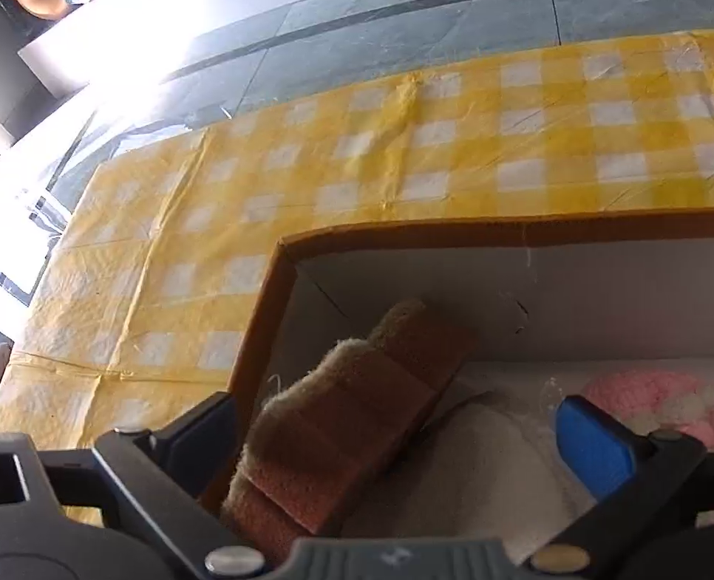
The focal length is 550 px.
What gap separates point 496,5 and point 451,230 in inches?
45.92

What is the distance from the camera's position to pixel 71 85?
197.3 cm

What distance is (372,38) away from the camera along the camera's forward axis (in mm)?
1240

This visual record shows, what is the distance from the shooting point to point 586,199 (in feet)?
0.960

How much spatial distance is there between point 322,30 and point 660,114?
1233 millimetres

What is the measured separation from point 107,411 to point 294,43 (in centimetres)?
126.7

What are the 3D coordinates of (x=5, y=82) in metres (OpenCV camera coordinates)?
(-1.580, -0.891, 1.974)

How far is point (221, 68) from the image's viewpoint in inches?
57.45

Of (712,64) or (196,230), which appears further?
(196,230)

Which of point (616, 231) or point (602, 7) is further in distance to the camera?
point (602, 7)

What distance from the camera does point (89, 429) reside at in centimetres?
35.7

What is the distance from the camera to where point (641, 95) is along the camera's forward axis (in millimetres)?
317

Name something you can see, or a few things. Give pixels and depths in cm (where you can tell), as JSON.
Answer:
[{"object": "brown sponge", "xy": [349, 422]}, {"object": "desk", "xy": [630, 127], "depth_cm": 30.7}]

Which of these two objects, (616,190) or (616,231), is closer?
(616,231)

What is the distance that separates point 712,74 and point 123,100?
1.784m

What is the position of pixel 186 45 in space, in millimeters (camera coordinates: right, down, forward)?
(-595, -823, 1704)

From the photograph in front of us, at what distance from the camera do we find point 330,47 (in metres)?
1.296

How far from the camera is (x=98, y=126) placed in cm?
165.5
